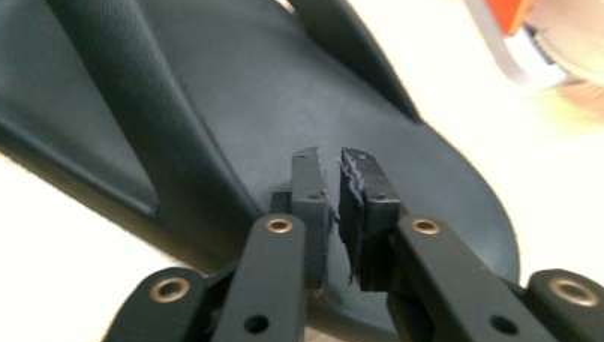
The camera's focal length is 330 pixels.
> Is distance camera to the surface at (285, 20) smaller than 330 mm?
Yes
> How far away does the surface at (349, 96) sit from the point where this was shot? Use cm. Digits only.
15.3
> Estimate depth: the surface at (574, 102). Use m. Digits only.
0.205
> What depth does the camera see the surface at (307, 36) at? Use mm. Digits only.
159
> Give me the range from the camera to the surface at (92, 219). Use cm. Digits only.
11.5
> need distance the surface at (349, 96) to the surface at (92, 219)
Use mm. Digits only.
117
